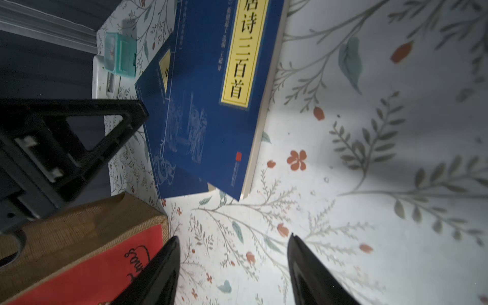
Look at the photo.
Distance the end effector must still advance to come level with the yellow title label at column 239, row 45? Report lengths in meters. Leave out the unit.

0.106

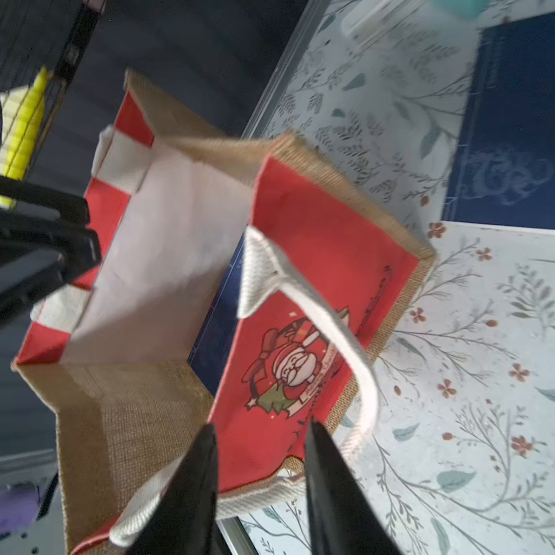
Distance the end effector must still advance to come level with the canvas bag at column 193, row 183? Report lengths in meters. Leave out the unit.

0.217

